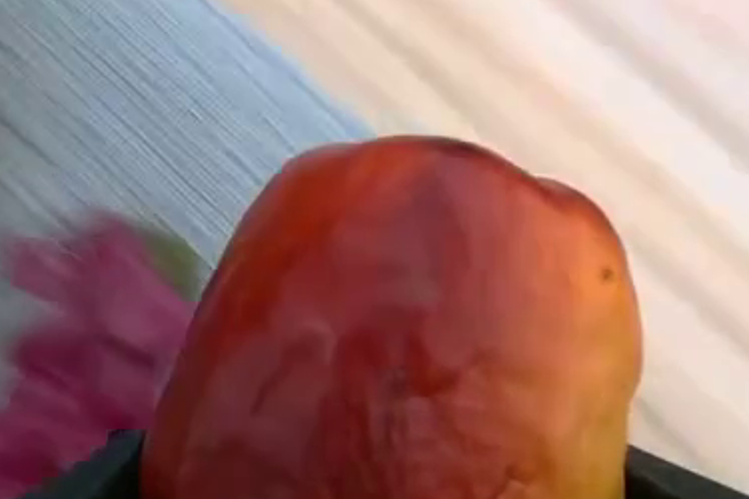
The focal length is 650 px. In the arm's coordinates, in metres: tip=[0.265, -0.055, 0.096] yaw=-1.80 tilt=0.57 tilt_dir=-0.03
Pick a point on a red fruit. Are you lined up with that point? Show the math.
Red fruit: pixel (396, 414)
Going straight down, the gripper lands at: (372, 456)
Offset right in the picture ~ 0.004 m
Offset up in the picture ~ 0.004 m
Picture right, in the arm's axes = (cos(yaw), sin(yaw)) = (cos(-1.80), sin(-1.80)) = (-0.227, -0.974)
Picture up, in the arm's axes = (-sin(yaw), cos(yaw)) = (0.974, -0.227)
Move = offset right * picture right + offset up * picture up = 0.004 * (-0.227, -0.974) + 0.004 * (0.974, -0.227) = (0.003, -0.005) m
Target = tip + move = (0.265, -0.055) + (0.003, -0.005) = (0.268, -0.060) m
Distance to move = sqrt(0.003**2 + (-0.005)**2) = 0.006 m
Lined up (within 0.02 m)? 0.006 < 0.02, so yes
